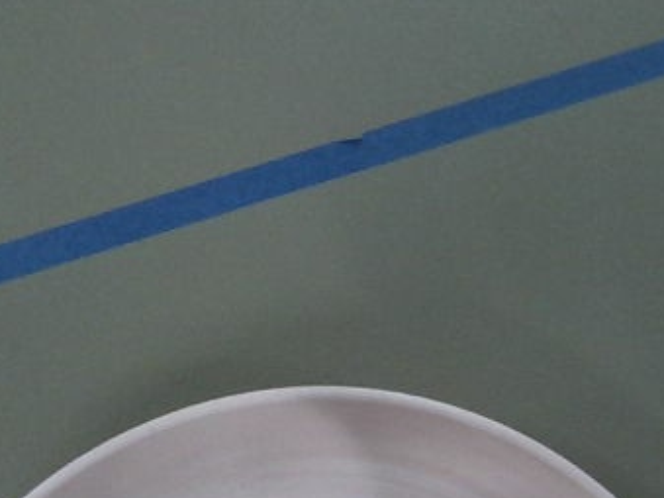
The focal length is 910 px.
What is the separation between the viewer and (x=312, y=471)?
0.220 metres

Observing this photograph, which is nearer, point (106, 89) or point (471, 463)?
point (471, 463)

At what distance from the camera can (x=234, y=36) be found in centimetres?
25.4

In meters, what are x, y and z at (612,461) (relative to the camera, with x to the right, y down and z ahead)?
(0.073, 0.055, 0.231)

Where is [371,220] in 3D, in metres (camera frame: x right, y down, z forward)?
(0.011, -0.008, 0.244)

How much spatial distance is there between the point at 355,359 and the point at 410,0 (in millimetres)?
101

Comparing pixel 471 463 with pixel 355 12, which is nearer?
pixel 471 463

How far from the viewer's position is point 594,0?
0.258 m

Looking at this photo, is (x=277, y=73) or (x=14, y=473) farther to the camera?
(x=277, y=73)

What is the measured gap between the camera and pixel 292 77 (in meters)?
0.252

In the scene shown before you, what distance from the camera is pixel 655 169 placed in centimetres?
24.8

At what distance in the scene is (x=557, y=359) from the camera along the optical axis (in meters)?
0.237

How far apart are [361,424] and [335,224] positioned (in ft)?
0.186

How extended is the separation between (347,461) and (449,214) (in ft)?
0.235

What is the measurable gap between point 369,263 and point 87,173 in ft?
0.257

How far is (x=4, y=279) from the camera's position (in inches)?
9.38

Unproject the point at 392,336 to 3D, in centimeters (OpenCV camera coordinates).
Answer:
(1.6, 2.3, 23.7)

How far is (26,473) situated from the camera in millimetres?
228

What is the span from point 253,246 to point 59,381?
0.060m

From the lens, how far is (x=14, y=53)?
252mm

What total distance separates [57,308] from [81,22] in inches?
3.09
